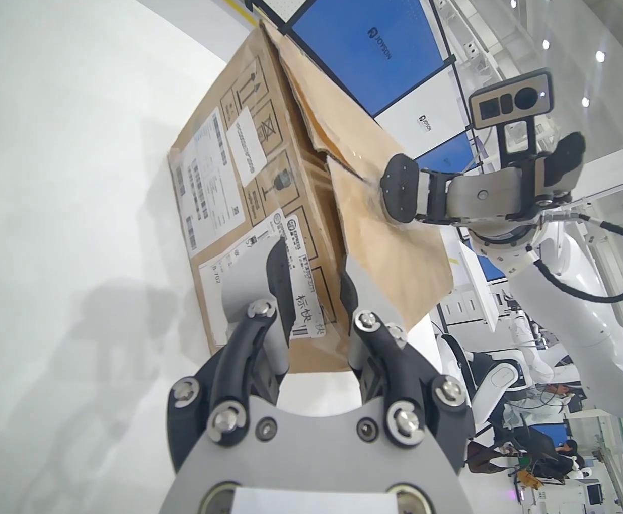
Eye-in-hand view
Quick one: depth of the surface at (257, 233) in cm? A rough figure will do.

18

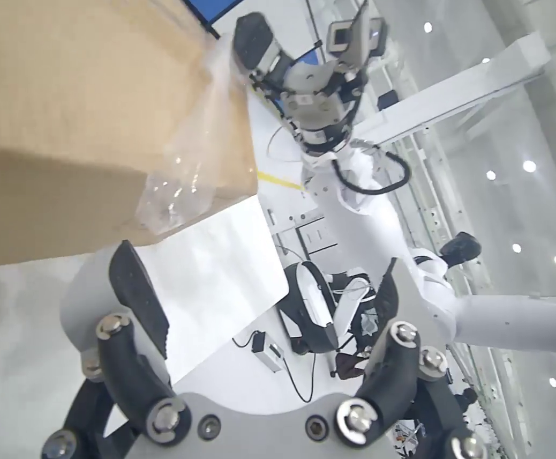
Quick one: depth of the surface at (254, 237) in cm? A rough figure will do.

63

